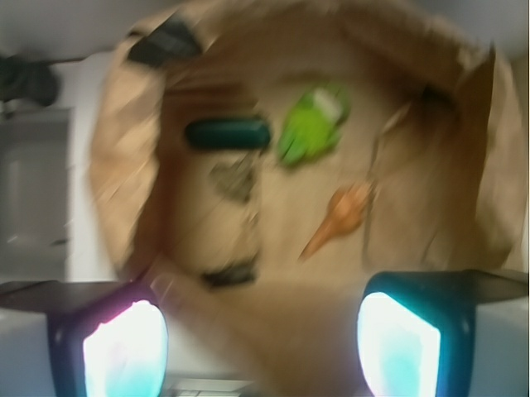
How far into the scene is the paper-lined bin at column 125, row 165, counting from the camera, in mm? 135 millimeters
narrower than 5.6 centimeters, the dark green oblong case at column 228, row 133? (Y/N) Y
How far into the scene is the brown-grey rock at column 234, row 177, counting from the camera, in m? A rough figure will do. 0.21 meters
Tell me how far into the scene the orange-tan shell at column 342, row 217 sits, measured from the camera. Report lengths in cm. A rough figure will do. 22 centimeters
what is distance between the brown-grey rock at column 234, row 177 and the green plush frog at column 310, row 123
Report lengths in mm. 73 millimeters
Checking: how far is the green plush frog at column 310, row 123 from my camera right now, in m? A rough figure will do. 0.21 meters
